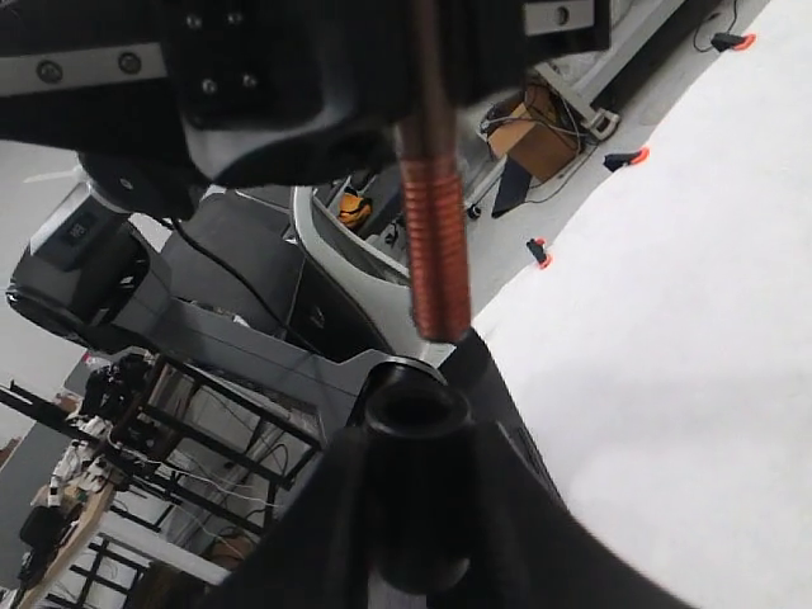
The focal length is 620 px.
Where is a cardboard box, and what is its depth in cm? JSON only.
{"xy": [539, 149], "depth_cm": 242.2}
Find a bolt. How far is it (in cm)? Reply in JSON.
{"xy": [48, 70], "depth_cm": 14.6}
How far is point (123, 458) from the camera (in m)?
2.482
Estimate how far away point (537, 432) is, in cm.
57.8
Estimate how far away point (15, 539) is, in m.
2.437
